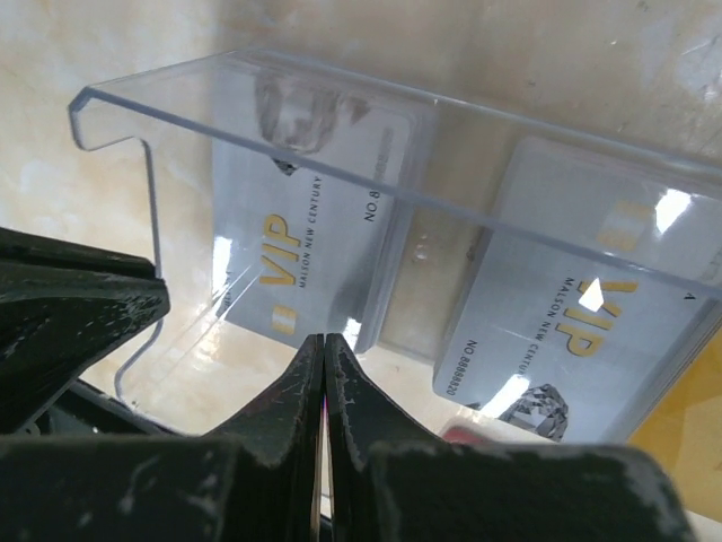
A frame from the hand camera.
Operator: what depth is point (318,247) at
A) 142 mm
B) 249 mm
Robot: A
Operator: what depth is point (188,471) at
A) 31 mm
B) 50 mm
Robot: A
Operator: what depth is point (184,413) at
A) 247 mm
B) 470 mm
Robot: A
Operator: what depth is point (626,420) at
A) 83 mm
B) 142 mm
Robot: B
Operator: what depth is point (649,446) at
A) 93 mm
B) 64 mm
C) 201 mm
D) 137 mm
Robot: D
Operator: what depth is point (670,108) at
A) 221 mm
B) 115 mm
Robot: B
